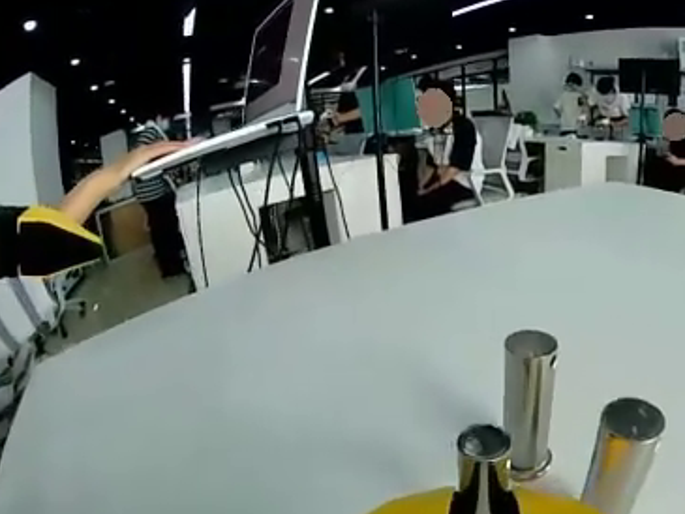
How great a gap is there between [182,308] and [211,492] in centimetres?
27.4

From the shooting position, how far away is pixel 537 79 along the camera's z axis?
5.223 m

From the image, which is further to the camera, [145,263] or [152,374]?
[145,263]

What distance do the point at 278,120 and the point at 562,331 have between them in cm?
43.7

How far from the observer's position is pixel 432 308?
1.004 feet

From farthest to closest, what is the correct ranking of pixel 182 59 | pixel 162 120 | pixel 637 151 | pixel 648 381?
pixel 182 59 > pixel 162 120 > pixel 637 151 > pixel 648 381

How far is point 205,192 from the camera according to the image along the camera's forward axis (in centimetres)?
201.0

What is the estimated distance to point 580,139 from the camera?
2836 mm

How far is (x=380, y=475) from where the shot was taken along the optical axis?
158 mm

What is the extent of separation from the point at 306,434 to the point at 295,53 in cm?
54.5

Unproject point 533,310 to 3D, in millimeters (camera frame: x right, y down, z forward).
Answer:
(144, 39, 273)

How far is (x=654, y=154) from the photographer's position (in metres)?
2.906

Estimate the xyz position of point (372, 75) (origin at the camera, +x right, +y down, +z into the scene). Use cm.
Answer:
(8.7, -83.3, 170.0)

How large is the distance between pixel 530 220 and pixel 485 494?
50.6 cm

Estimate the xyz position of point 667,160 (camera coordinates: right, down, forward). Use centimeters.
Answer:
(294.4, -107.7, 277.0)

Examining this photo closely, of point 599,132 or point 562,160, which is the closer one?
point 562,160

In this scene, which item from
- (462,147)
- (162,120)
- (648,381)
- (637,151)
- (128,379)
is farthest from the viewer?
(162,120)

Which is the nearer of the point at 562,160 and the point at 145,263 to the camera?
the point at 562,160

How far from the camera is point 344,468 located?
0.166 m

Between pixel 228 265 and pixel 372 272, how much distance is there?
1.741 meters

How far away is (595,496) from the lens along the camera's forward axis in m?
0.087

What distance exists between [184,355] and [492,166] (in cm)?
247.1

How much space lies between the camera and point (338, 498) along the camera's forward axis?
0.492 ft
